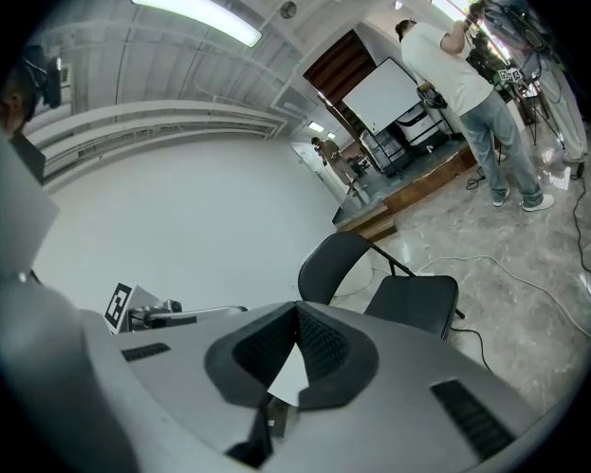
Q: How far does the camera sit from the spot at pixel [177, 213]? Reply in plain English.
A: The z-distance from the camera to the spot at pixel [177, 213] is 39.9 inches.
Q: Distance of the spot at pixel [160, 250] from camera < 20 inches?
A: No
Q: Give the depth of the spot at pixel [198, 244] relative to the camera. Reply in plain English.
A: The estimated depth of the spot at pixel [198, 244] from the camera is 41.2 inches.
